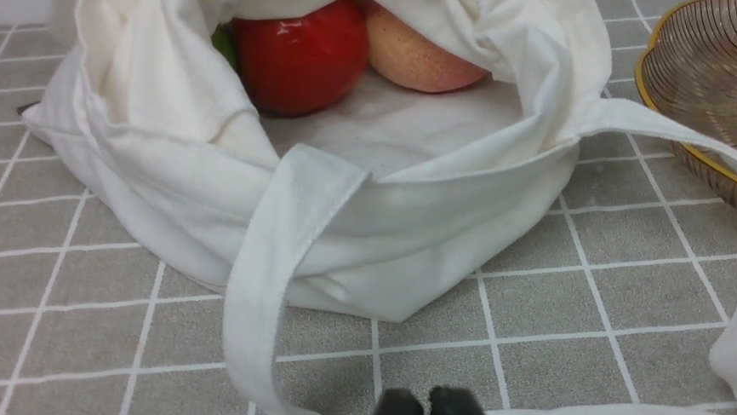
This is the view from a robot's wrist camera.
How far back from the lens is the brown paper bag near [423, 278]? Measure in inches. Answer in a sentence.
The camera can't see the brown paper bag from here.
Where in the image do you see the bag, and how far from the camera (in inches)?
[389, 221], 11.2 inches
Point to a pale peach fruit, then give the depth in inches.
[418, 54], 16.5 inches
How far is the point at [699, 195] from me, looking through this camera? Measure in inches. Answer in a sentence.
The depth of the point at [699, 195] is 14.6 inches.
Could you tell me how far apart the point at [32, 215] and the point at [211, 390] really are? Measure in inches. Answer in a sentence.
The segment joining the point at [32, 215] and the point at [211, 390] has a length of 6.2 inches.
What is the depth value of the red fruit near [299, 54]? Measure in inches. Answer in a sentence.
The estimated depth of the red fruit near [299, 54] from the camera is 15.7 inches.
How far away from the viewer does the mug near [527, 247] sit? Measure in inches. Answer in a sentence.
No mug in view, so I can't say.
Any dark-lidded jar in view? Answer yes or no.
no
